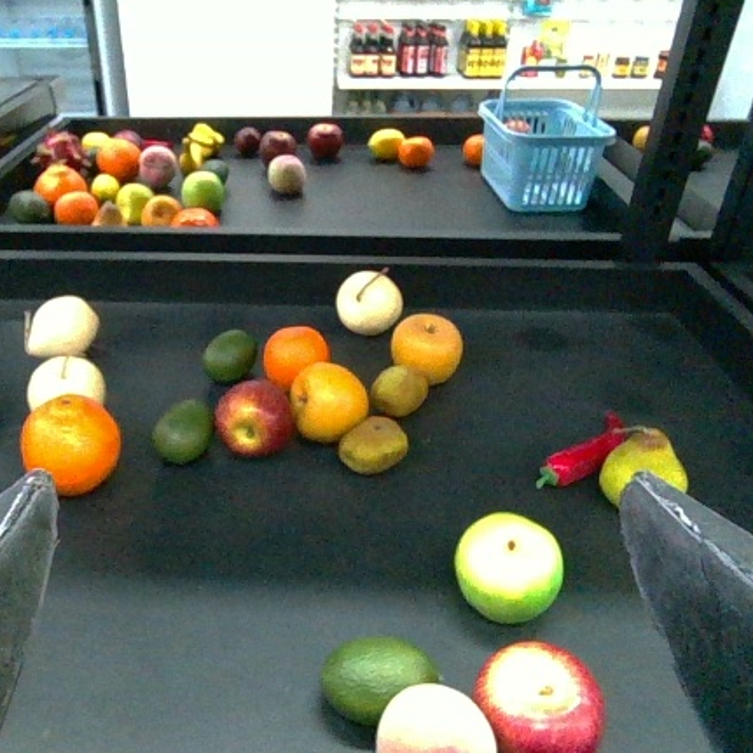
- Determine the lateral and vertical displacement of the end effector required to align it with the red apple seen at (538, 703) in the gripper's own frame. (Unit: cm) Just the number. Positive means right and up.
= (15.8, -34.8)
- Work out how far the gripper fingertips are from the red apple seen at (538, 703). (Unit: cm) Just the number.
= 42.6
